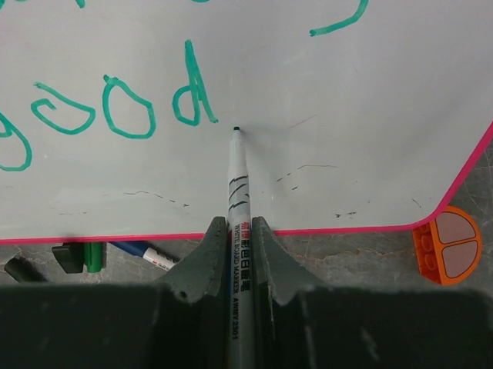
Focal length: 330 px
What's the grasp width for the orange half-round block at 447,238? About 5.6 centimeters
